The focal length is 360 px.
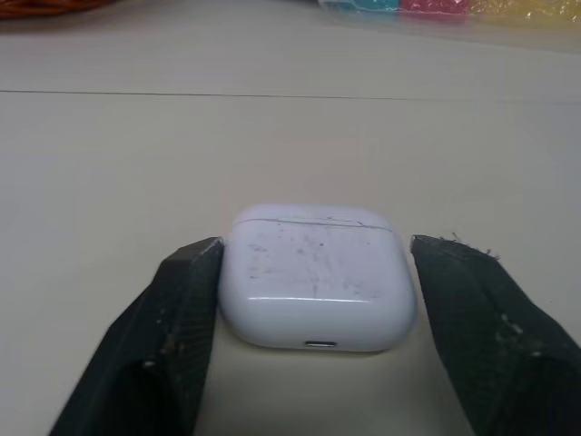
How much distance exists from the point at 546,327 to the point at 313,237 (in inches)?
2.18

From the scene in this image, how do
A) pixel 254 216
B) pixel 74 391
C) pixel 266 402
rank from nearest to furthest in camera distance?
pixel 74 391
pixel 266 402
pixel 254 216

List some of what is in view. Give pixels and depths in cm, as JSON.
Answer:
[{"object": "case", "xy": [316, 277], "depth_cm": 8.9}]

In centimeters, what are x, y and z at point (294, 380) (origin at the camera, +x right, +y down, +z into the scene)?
(0.1, 3.8, 8.3)

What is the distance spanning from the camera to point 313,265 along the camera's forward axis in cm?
9.2

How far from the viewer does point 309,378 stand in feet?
0.28

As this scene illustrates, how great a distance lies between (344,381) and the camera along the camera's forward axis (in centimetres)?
8.4

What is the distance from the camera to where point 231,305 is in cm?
8.6

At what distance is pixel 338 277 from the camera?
90 millimetres

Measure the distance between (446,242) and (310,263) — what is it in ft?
0.12

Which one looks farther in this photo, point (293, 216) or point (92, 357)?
point (293, 216)

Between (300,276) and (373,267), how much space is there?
0.02 m

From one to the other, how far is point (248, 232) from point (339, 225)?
0.03 m

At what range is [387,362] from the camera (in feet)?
0.29

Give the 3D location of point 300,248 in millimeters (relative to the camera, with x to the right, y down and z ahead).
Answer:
(2, 8, 95)

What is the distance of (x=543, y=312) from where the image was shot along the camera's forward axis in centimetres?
6.4

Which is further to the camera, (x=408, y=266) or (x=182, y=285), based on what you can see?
(x=408, y=266)

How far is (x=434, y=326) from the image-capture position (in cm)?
8.7
